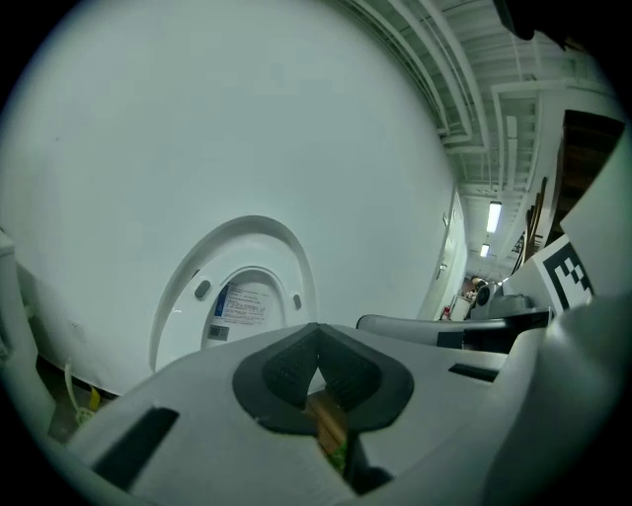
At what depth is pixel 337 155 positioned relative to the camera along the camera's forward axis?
477 millimetres

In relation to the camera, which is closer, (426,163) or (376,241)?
(376,241)

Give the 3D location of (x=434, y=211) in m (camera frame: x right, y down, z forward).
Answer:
(1.067, -0.349, 1.128)

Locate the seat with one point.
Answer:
[178, 296]

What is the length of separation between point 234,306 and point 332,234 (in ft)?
1.25

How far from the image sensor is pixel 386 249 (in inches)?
29.82

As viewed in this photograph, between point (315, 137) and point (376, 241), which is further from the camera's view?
point (376, 241)

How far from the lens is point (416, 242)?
3.224ft

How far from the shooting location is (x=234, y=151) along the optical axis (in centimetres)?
30.5

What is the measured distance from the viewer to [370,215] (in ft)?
2.07

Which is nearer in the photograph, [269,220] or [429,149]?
[269,220]

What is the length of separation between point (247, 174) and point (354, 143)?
0.43 metres

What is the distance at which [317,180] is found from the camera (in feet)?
1.49

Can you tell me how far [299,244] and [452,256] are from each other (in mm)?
2765

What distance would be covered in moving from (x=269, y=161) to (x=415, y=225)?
3.269 feet

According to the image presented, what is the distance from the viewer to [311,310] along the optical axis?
1.448 feet

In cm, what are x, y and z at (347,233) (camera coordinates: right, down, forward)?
(12.0, -6.5, 57.0)

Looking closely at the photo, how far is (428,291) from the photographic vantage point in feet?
4.77
